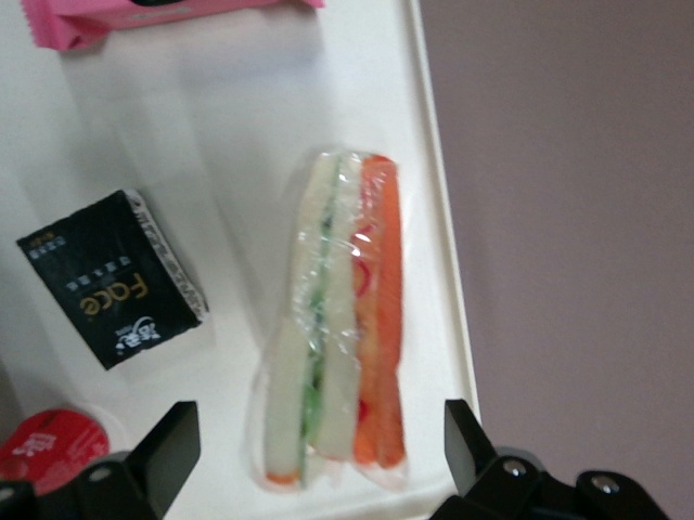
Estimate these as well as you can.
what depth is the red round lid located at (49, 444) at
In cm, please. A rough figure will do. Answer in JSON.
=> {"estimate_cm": 20}
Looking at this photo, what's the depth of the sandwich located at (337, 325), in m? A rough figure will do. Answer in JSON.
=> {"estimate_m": 0.18}
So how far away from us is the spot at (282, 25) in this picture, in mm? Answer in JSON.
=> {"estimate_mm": 203}
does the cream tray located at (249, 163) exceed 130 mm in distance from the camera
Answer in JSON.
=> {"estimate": true}
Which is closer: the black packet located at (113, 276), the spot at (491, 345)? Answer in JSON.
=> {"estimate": "black packet located at (113, 276)"}
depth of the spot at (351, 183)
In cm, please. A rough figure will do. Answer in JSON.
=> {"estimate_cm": 19}
